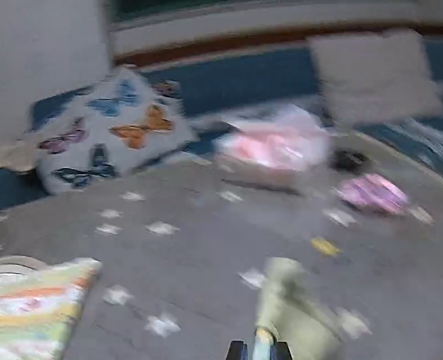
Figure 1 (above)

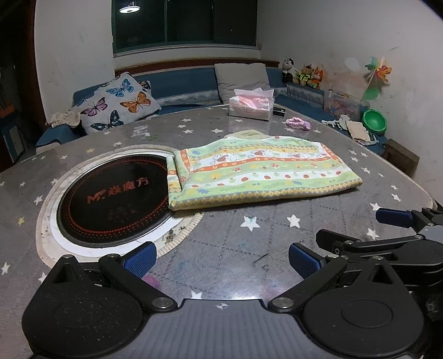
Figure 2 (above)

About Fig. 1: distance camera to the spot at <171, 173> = 63 cm
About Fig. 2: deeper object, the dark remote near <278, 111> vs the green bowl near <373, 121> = the green bowl
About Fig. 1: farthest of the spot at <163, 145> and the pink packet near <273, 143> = the spot at <163, 145>
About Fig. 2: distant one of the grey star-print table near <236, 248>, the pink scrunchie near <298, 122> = the pink scrunchie
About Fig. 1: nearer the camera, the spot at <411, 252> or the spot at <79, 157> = the spot at <411, 252>
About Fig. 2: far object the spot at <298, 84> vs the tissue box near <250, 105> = the spot at <298, 84>
